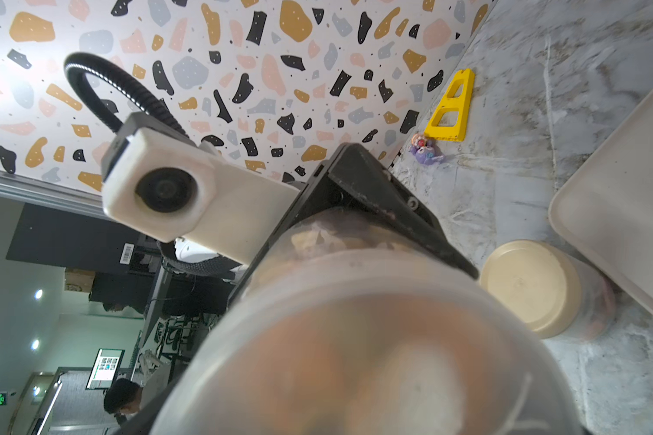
Query: Would a move to the left bring the gripper in line with the beige lid? Reply YES or NO.
Result: NO
Query: How far should the end effector advance along its axis to be level with the beige lid, in m? Reply in plain English.
Result: That'd be 0.151 m.
